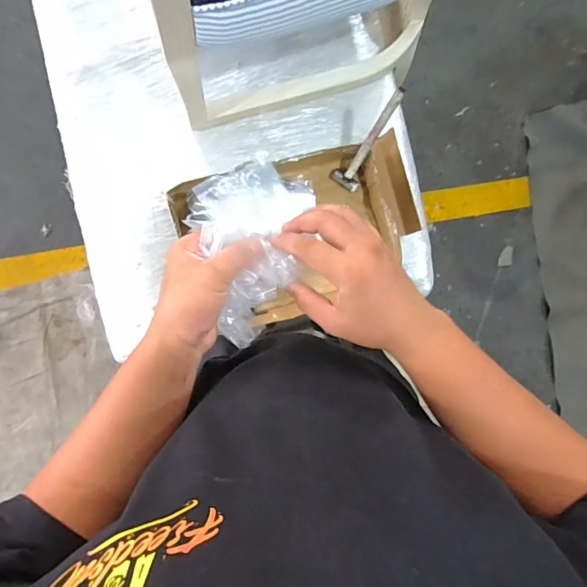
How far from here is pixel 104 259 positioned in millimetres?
705

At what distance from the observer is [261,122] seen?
0.715 metres

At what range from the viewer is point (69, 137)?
69.4 cm

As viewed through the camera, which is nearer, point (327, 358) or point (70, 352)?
point (327, 358)

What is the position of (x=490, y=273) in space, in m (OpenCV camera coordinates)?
(0.734, -0.073, 1.515)

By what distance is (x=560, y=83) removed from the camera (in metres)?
1.624

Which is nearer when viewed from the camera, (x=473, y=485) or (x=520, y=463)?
(x=473, y=485)

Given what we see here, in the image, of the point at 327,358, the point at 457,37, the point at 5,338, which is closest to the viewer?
the point at 327,358

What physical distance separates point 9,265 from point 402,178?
1.307 metres

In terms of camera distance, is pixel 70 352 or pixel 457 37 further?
pixel 457 37

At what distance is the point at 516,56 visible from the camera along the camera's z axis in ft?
5.143

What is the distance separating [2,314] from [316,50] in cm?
128.8

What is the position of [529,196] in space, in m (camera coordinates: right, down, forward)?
(0.899, -0.368, 1.545)

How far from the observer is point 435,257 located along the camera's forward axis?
4.870 feet

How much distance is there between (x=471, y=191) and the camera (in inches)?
60.42

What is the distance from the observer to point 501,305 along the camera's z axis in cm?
149.1

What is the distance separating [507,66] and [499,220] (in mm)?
610

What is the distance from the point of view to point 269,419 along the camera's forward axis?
0.314 metres

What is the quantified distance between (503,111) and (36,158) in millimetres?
1721

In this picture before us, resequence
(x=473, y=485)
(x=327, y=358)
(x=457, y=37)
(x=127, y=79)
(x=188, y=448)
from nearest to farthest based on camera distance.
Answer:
(x=473, y=485) → (x=188, y=448) → (x=327, y=358) → (x=127, y=79) → (x=457, y=37)

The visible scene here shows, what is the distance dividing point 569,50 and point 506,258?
917 millimetres

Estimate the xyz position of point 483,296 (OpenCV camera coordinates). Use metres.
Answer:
(0.699, 0.010, 1.496)

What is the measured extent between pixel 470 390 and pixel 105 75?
2.444 ft
